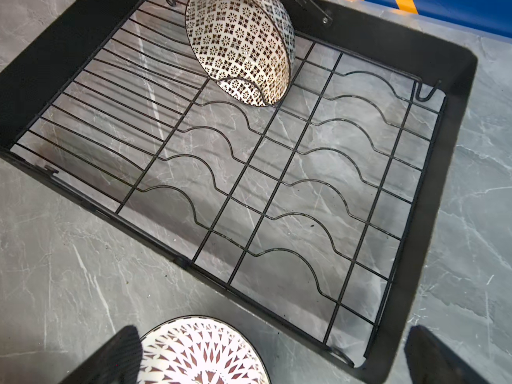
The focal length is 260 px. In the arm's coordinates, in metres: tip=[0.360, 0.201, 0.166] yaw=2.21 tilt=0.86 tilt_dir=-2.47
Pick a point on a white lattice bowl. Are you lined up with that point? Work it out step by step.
White lattice bowl: pixel (238, 21)
Where the gripper would land if it went straight down: (282, 317)
Error right in the picture: about -0.035 m
Error up in the picture: about 0.239 m
Picture right, in the arm's axes = (cos(yaw), sin(yaw)) = (cos(2.21), sin(2.21)) = (-0.597, 0.803)
Picture up, in the arm's axes = (-sin(yaw), cos(yaw)) = (-0.803, -0.597)
Move = error right * picture right + error up * picture up = -0.035 * (-0.597, 0.803) + 0.239 * (-0.803, -0.597) = (-0.171, -0.171) m
New position = tip + move = (0.360, 0.201) + (-0.171, -0.171) = (0.189, 0.030) m
Distance to move = sqrt((-0.171)^2 + (-0.171)^2) = 0.242 m
Lined up (within 0.02 m)? 0.242 >= 0.02, so no
